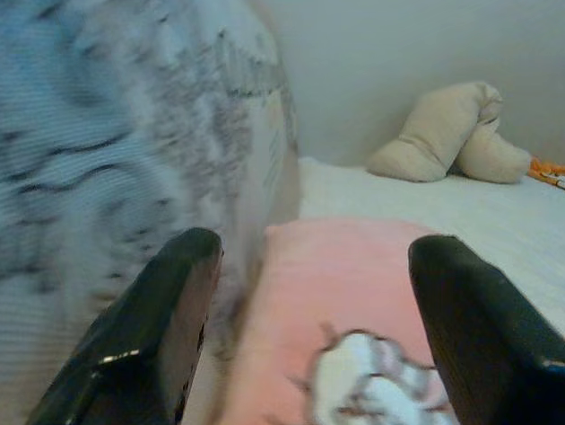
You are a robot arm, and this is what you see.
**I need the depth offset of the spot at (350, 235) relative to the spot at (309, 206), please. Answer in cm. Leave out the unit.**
-47.1

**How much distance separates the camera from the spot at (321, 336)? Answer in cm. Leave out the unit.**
21.7

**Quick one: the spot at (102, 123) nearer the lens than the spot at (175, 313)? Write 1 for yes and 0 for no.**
0

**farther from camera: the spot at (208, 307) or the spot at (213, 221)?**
spot at (213, 221)

